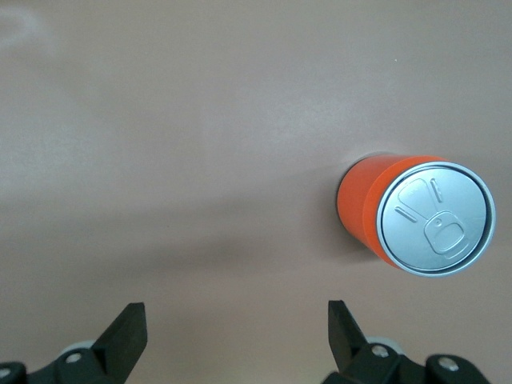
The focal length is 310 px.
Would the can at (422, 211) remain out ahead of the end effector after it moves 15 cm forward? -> Yes.
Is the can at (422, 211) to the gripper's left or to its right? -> right
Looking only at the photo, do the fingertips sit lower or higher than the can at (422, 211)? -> Lower.
